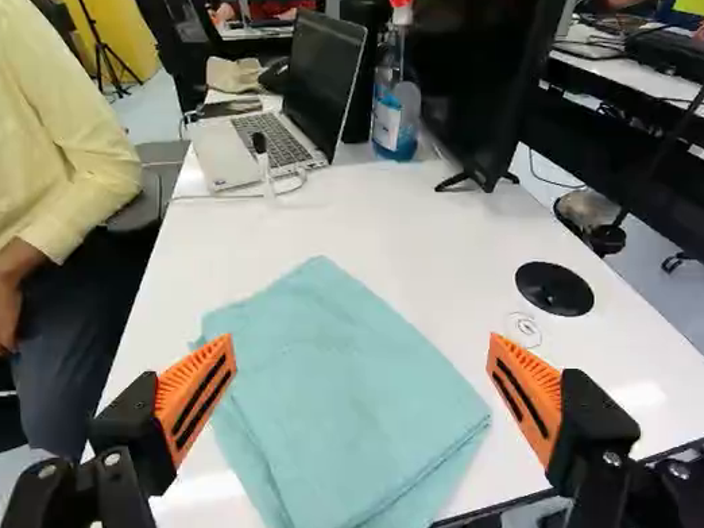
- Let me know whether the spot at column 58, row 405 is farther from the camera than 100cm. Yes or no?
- No.
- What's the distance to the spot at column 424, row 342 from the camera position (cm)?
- 33.0cm.
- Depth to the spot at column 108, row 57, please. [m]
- 3.469m.
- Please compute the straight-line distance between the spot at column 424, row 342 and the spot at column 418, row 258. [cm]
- 13.8cm.
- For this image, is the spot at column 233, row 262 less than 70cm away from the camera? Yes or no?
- Yes.
